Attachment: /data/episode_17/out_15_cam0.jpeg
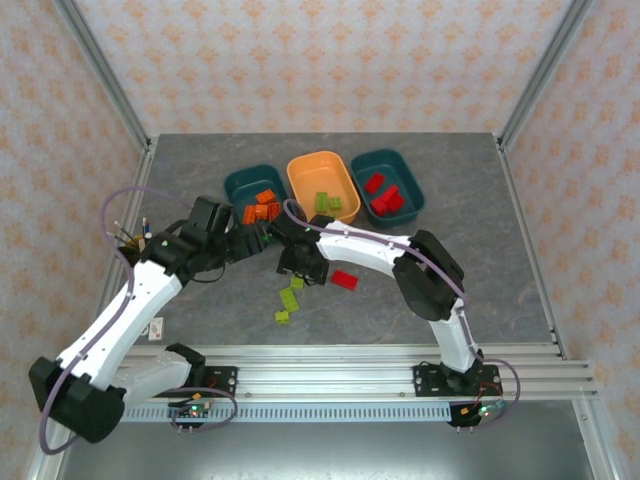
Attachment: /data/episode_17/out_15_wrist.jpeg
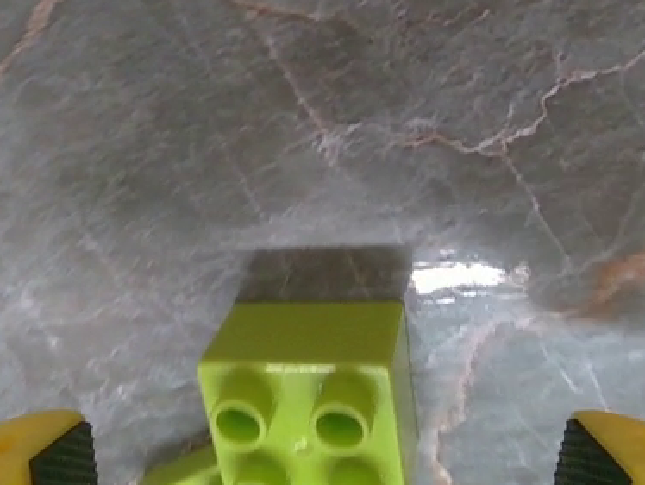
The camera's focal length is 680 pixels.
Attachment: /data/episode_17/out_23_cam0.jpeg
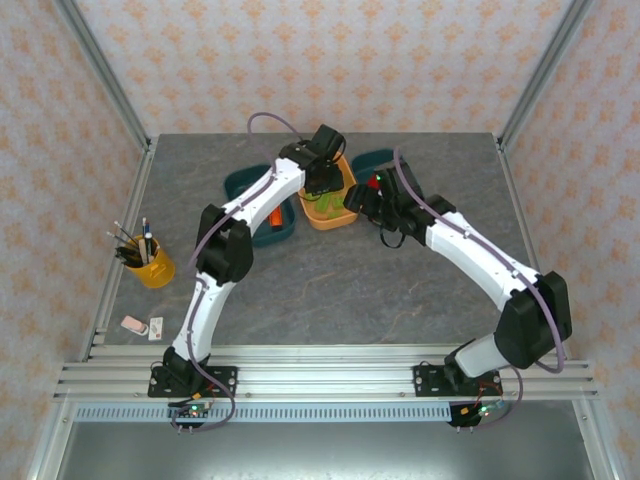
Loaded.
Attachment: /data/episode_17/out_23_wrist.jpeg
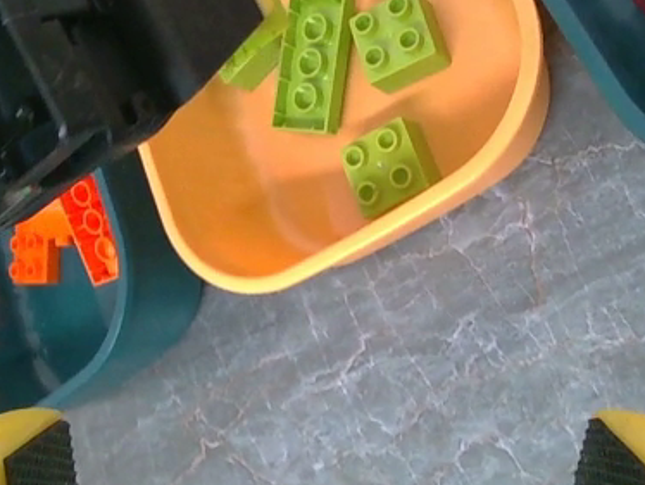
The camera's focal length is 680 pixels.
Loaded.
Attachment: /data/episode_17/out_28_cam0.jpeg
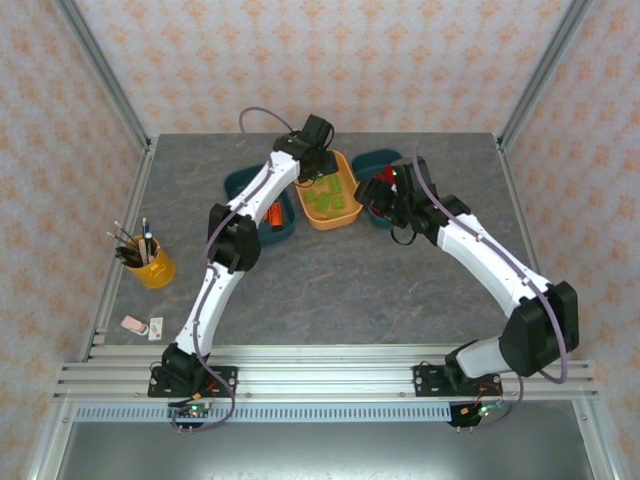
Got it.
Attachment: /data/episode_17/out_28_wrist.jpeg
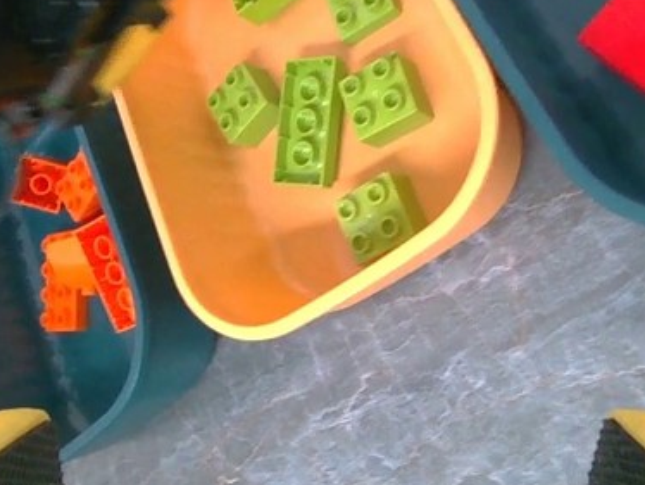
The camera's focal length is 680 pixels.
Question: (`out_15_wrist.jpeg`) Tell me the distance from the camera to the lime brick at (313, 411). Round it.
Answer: 4 inches

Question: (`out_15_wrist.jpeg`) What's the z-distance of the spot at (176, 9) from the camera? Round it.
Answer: 4 inches

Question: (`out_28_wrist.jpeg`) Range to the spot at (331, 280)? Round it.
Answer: 13 inches

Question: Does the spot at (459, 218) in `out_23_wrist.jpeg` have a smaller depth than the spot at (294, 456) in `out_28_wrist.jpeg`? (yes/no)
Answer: yes

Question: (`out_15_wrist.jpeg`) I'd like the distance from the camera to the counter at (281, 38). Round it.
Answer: 4 inches

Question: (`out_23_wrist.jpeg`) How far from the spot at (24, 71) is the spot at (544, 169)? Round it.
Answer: 8 inches

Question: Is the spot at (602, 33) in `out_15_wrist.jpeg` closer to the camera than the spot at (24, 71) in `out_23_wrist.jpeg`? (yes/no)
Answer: yes

